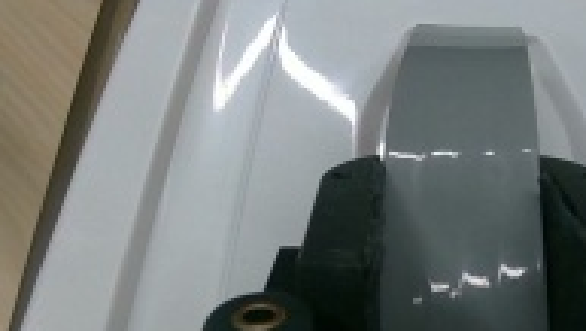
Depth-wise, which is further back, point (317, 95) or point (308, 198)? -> point (317, 95)
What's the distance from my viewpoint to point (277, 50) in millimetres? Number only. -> 168
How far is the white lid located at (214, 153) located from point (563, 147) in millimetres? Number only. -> 80
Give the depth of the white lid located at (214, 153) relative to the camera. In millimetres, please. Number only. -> 149
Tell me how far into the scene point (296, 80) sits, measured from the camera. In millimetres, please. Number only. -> 164
